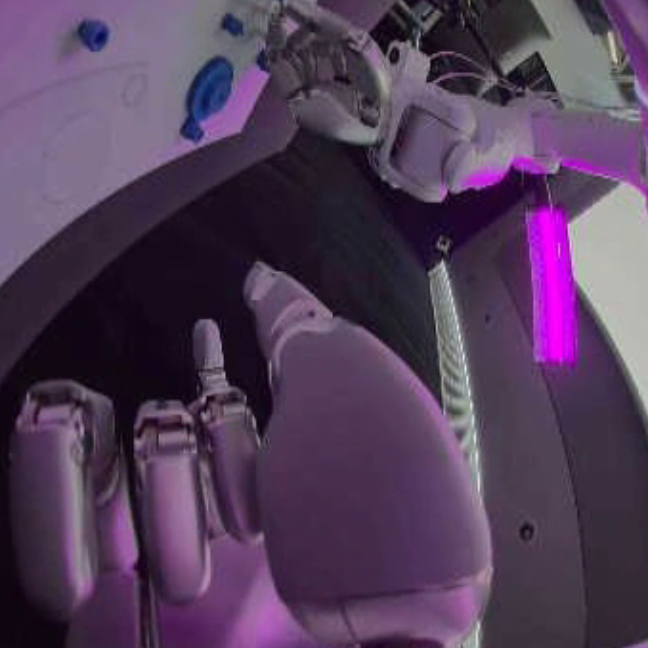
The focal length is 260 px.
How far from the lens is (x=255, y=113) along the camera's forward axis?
0.387 m

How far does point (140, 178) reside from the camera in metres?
0.226

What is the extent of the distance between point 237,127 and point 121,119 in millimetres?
252

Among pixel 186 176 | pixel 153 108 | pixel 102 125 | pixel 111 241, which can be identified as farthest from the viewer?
pixel 186 176

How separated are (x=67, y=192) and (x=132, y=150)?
70 mm

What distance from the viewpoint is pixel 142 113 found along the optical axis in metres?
0.158

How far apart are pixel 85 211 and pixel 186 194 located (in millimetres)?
221

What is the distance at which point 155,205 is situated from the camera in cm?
29.2

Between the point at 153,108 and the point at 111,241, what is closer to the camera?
the point at 153,108

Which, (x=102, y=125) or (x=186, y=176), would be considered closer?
(x=102, y=125)

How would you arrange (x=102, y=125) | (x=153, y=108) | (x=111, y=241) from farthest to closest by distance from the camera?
(x=111, y=241)
(x=153, y=108)
(x=102, y=125)

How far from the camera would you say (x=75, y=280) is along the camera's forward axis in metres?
0.198

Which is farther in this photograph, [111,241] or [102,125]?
[111,241]

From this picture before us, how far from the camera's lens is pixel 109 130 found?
136mm

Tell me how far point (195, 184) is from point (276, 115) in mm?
226

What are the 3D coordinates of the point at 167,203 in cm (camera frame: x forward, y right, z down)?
(32.0, -21.8, -14.9)

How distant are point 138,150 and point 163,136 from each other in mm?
33

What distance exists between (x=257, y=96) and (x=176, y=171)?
0.500 feet

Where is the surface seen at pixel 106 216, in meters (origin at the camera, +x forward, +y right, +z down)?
(0.204, -0.221, -0.102)

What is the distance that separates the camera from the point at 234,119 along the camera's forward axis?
12.95 inches

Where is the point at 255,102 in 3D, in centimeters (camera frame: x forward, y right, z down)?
(35.6, -9.5, -28.8)

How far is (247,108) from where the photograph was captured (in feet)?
1.107

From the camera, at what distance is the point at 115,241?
24.4cm
